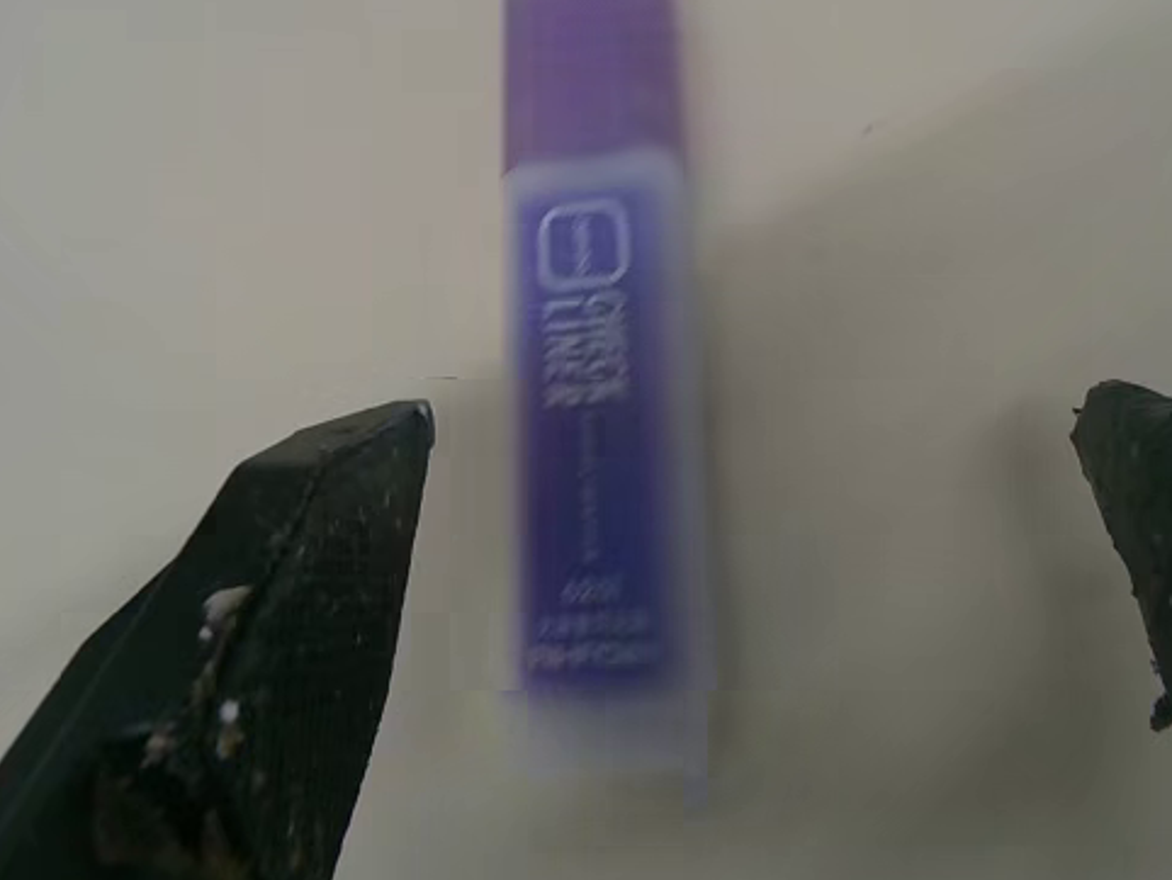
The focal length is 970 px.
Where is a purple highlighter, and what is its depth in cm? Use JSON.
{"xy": [616, 621], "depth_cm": 11.4}
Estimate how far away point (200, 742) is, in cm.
5.8
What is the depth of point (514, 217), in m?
0.140
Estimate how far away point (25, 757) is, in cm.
5.7
